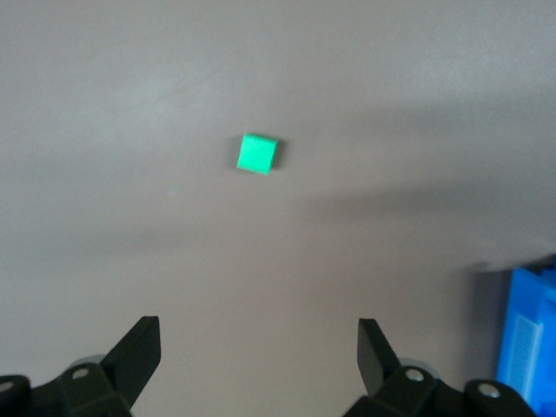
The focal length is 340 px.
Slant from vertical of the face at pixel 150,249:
90 deg
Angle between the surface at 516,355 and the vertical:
8 deg
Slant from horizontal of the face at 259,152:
3 deg
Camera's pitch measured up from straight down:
16 deg
